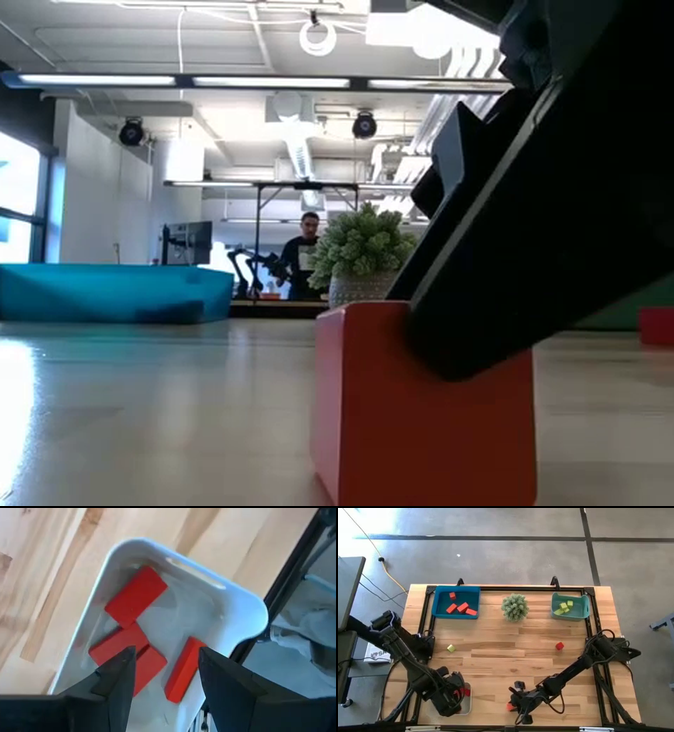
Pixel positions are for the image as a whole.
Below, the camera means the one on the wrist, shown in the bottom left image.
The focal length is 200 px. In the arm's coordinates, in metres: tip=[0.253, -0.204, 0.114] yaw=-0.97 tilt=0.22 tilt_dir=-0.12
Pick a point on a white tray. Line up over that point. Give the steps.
White tray: at (238, 606)
Where the gripper would land: (145, 618)
Gap right in the picture ≈ 0.084 m
Gap up in the picture ≈ 0.018 m
Picture right, in the arm's axes = (cos(yaw), sin(yaw)) = (cos(-0.97), sin(-0.97)) = (0.565, -0.825)
Picture up, in the arm's axes = (-sin(yaw), cos(yaw)) = (0.825, 0.565)
Move = gap right × picture right + gap up × picture up = 0.084 × (0.565, -0.825) + 0.018 × (0.825, 0.565) = (0.062, -0.059) m
New position = tip + move = (0.253, -0.204) + (0.062, -0.059) = (0.315, -0.263) m
Length of the move = √(0.062² + (-0.059)²) = 0.086 m
Lined up already (within 0.02 m)? 0.086 ≥ 0.02, so no
